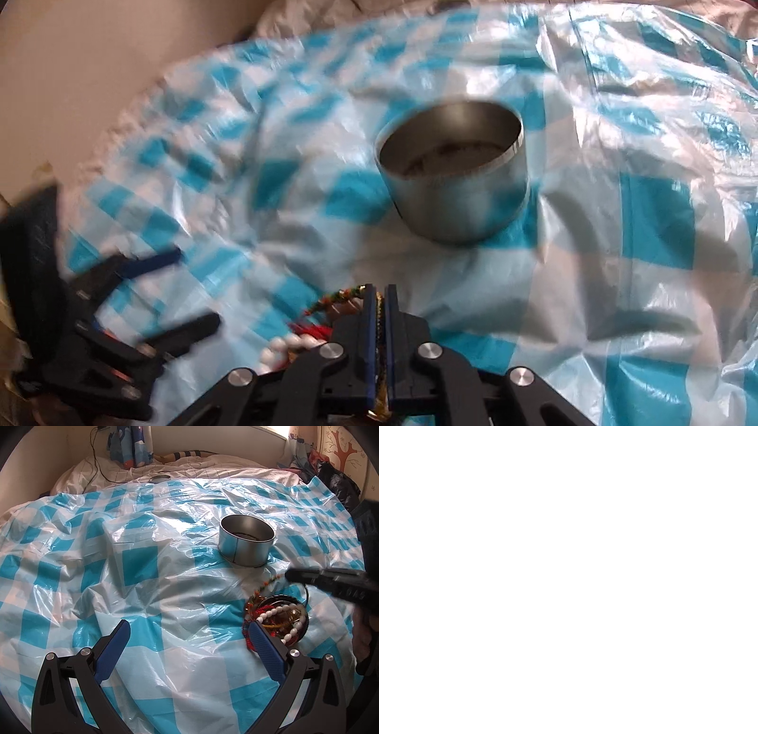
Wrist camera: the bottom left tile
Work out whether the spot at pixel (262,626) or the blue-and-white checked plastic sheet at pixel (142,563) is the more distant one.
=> Of the spot at pixel (262,626) and the blue-and-white checked plastic sheet at pixel (142,563), the one farther from the camera is the blue-and-white checked plastic sheet at pixel (142,563).
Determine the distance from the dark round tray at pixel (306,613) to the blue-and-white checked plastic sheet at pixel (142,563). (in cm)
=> Between the dark round tray at pixel (306,613) and the blue-and-white checked plastic sheet at pixel (142,563), the distance is 24.2 cm.
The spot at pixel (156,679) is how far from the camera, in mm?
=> Relative to the camera, the spot at pixel (156,679) sits at a depth of 102 mm.
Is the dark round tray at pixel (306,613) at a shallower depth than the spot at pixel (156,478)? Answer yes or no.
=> Yes
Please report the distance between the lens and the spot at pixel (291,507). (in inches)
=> Measured from the camera, the spot at pixel (291,507) is 15.1 in away.
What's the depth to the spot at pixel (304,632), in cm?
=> From the viewpoint of this photo, the spot at pixel (304,632) is 12.7 cm away.
